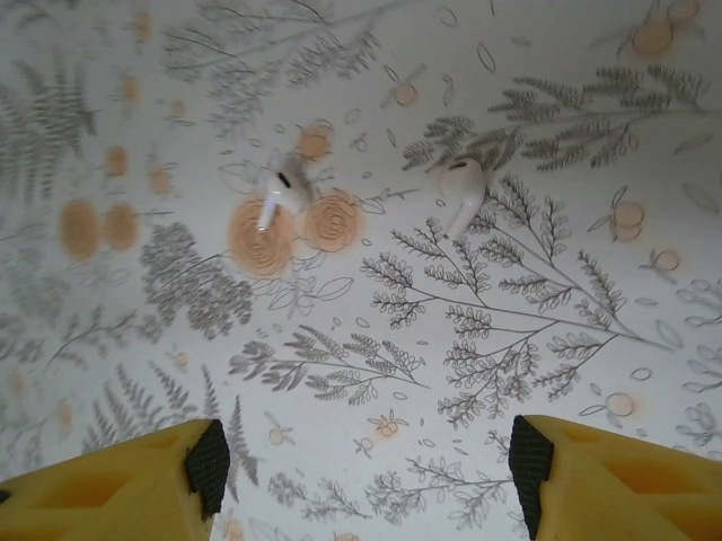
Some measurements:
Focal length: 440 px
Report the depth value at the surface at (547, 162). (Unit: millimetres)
166 mm
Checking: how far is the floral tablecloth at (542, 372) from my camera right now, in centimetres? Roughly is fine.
17 cm
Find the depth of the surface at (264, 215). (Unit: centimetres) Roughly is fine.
21 cm
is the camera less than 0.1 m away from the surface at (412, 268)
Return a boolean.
false
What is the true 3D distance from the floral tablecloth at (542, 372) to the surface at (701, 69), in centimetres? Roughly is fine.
12 cm
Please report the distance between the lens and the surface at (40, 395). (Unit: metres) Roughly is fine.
0.32 m
